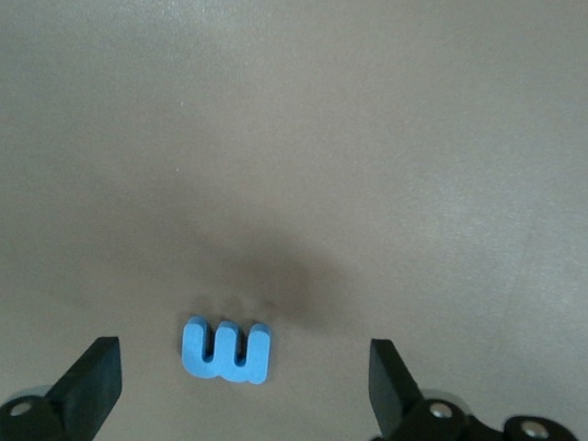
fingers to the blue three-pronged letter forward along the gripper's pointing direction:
1 cm
